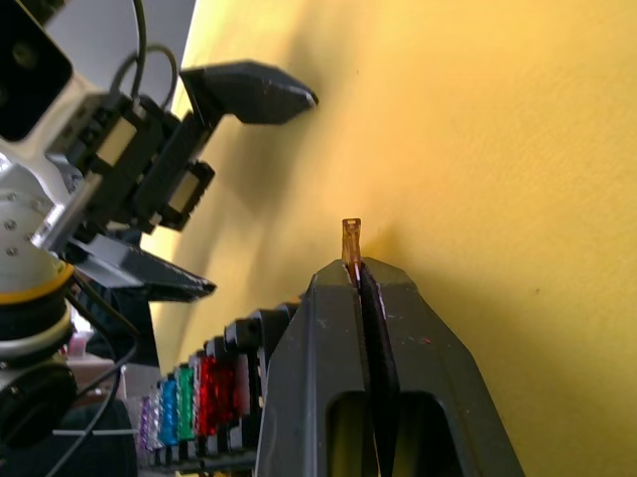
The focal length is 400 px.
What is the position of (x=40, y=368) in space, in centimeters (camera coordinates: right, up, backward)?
(-19.0, -8.9, -26.6)

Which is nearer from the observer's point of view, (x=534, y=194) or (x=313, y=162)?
(x=534, y=194)

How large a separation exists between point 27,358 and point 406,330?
0.940 feet

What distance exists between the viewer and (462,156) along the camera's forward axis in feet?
0.305

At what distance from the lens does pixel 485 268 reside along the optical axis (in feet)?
0.278

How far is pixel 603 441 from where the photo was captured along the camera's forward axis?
6.5 cm

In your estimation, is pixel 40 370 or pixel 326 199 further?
pixel 40 370

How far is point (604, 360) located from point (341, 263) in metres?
0.053

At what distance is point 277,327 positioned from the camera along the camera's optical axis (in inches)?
4.35

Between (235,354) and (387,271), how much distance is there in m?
0.067

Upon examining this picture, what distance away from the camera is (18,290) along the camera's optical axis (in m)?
0.220

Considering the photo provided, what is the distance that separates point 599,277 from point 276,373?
0.189 feet

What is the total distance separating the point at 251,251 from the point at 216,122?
0.061 m

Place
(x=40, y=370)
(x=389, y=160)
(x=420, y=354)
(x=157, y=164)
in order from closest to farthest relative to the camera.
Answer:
(x=420, y=354) → (x=389, y=160) → (x=157, y=164) → (x=40, y=370)

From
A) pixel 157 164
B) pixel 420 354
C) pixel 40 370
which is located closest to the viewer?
pixel 420 354

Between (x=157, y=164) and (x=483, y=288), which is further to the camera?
(x=157, y=164)

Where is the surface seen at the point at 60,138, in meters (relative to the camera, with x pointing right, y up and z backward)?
(-0.100, 0.039, -0.151)

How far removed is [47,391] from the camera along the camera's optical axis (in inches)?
10.61

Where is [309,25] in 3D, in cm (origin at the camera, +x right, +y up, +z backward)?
(-0.4, 8.8, -16.2)

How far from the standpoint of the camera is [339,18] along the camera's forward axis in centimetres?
14.4

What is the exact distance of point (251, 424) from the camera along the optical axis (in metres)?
0.114

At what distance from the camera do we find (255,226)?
7.27 inches

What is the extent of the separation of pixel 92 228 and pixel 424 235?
0.421 ft
